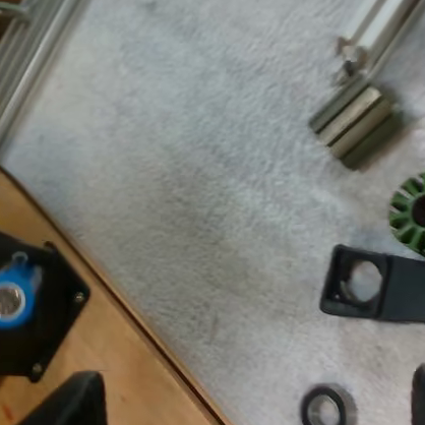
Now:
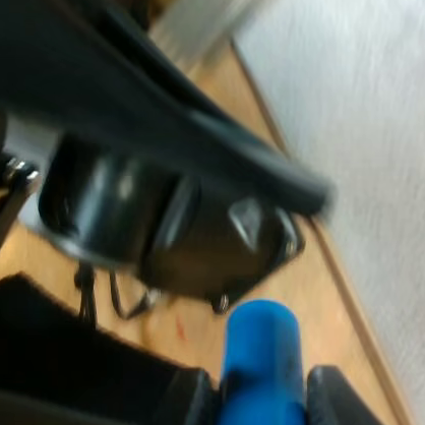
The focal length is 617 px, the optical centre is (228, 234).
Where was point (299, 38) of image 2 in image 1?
[48, 143]
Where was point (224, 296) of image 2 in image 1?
[35, 365]
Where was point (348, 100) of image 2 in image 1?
[93, 174]
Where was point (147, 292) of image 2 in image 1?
out of view
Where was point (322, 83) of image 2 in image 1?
[73, 170]
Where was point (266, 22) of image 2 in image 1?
[22, 141]
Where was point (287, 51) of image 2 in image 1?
[42, 156]
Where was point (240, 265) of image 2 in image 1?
[39, 327]
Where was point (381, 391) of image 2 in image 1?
[168, 376]
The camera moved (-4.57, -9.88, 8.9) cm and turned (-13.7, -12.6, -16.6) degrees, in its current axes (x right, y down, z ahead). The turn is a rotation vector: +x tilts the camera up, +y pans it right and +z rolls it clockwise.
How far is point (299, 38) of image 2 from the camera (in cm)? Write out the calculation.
Same point in image 1: (48, 143)
Lens distortion: small
Corrected for the turn = (48, 143) rotated by (13.7, 12.6, 16.6) degrees = (236, -40)
Shift in y = -40 - 38 = -78 px
Pixels from centre = -40 - 234 = -274 px
Depth = (focal length * move down - pixels from centre * move ahead) / shift = (617 * (-9.88) - (-274) * 8.9) / (-78) = (-6095.96 - (-2438.6)) / (-78) = -3657.36 / (-78) = 46.9 cm
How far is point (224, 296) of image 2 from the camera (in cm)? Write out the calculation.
Same point in image 1: (35, 365)
Lens distortion: small
Corrected for the turn = (35, 365) rotated by (13.7, 12.6, 16.6) degrees = (170, 177)
Shift in y = 177 - 296 = -119 px
Pixels from centre = 177 - 234 = -57 px
Depth = (focal length * move down - pixels from centre * move ahead) / shift = (617 * (-9.88) - (-57) * 8.9) / (-119) = (-6095.96 - (-507.3)) / (-119) = -5588.66 / (-119) = 47.0 cm
